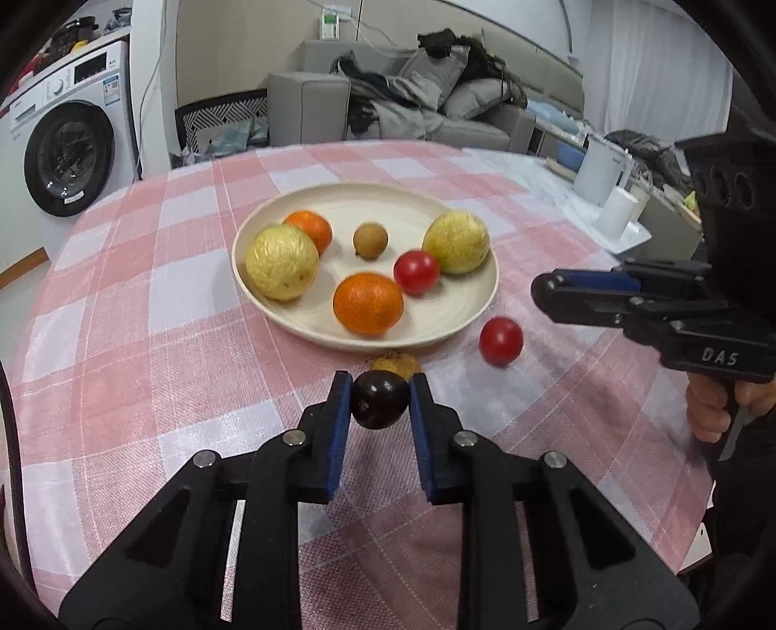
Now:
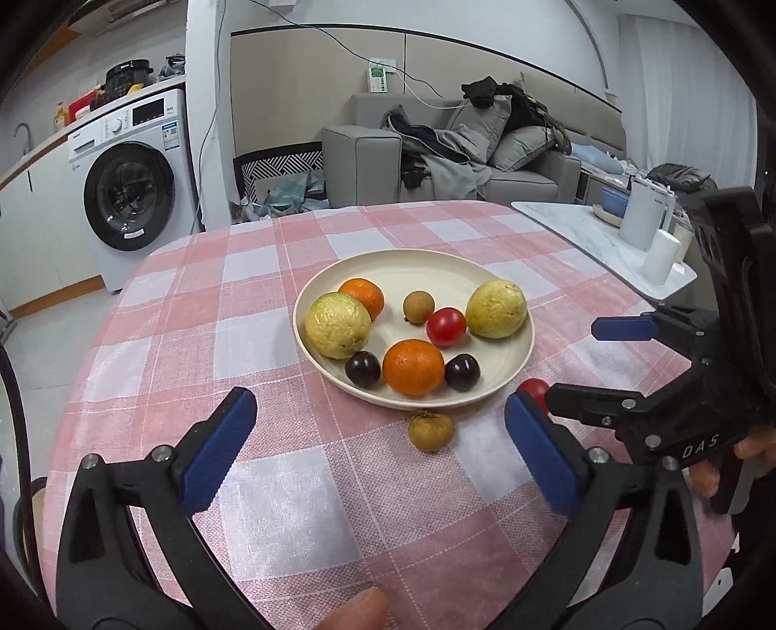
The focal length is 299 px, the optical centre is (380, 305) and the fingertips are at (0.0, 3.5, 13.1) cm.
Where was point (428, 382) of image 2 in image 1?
[386, 318]
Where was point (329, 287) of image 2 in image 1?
[271, 221]
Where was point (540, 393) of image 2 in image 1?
[509, 328]
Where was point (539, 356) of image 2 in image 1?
[502, 295]
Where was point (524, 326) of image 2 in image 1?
[486, 262]
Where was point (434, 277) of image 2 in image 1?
[386, 212]
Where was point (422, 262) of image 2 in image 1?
[372, 196]
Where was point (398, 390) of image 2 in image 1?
[353, 330]
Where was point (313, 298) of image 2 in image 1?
[253, 233]
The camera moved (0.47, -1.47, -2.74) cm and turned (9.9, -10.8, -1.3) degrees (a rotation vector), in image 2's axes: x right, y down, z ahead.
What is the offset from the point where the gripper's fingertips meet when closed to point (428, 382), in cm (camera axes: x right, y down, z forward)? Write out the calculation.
Same point in image 1: (386, 318)
Lens distortion: small
Corrected for the turn = (386, 318) rotated by (-9.9, 10.8, 1.3) degrees = (443, 373)
Disparity in x = 443 - 428 = 15 px
Pixels from centre = 443 - 380 = 63 px
Depth = (focal length * move right - pixels from centre * move ahead) / disparity = (299 * 0.47 - 63 * (-2.74)) / 15 = (140.53 - (-172.62)) / 15 = 313.15 / 15 = 20.9 cm
Right of the camera ~ 3.4 cm
Down from the camera ~ 5.6 cm
From the fingertips = (right, down, depth) - fingertips = (3.4, 5.6, 20.9) - (0.0, 3.5, 13.1) = (3.4, 2.1, 7.8) cm
Between the fingers? no
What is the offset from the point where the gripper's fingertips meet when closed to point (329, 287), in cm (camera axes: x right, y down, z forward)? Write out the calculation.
Same point in image 1: (271, 221)
Lens distortion: too large to triangulate
Depth ~ 33.1 cm
Right of the camera ~ -5.8 cm
Down from the camera ~ -2.0 cm
From the fingertips = (right, down, depth) - fingertips = (-5.8, -2.0, 33.1) - (0.0, 3.5, 13.1) = (-5.8, -5.5, 20.0) cm
Between the fingers? no
